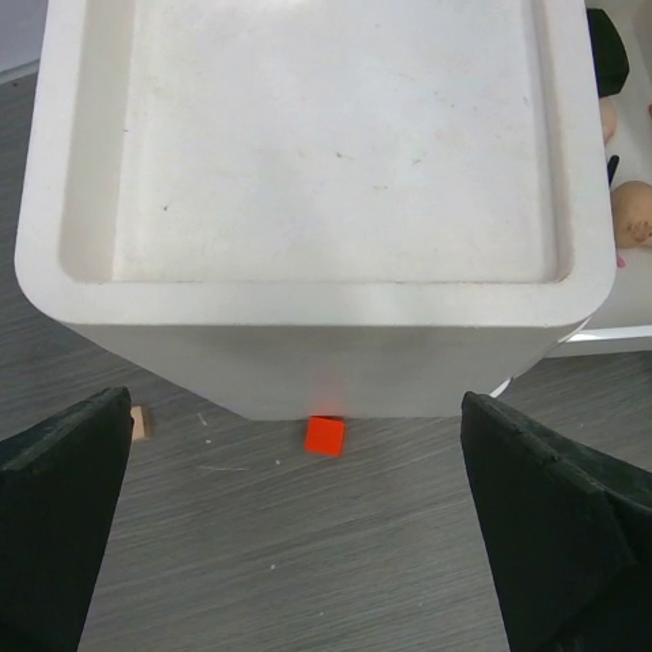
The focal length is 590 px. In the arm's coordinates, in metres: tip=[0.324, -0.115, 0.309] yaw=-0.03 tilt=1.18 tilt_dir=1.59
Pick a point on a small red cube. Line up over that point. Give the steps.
Small red cube: pixel (326, 428)
Going straight down, the gripper lands at: (349, 475)
Error right in the image ≈ -0.014 m
Error up in the image ≈ 0.030 m
Image right, in the arm's axes = (cos(yaw), sin(yaw)) = (cos(-0.03), sin(-0.03)) = (1.000, -0.030)
Image up, in the arm's axes = (-sin(yaw), cos(yaw)) = (0.030, 1.000)
Move = error right * image right + error up * image up = -0.014 * (1.000, -0.030) + 0.030 * (0.030, 1.000) = (-0.013, 0.030) m
Goal = tip + move = (0.324, -0.115) + (-0.013, 0.030) = (0.311, -0.085) m
Distance to move = sqrt((-0.013)^2 + 0.030^2) = 0.033 m
Already lined up (within 0.02 m)? 0.033 >= 0.02, so no
